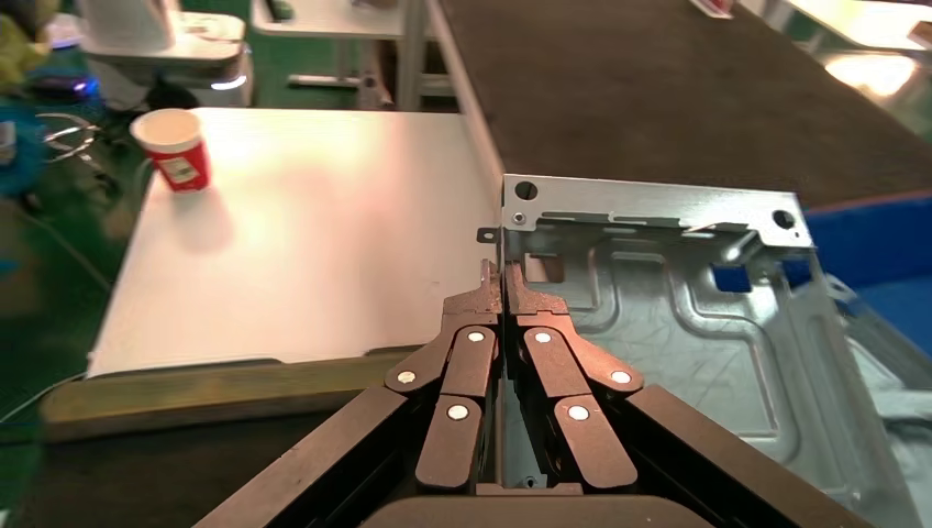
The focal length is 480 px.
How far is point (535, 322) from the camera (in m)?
0.12
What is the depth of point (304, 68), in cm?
259.2
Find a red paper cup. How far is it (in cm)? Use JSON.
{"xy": [166, 129], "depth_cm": 68.3}
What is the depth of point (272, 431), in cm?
46.5
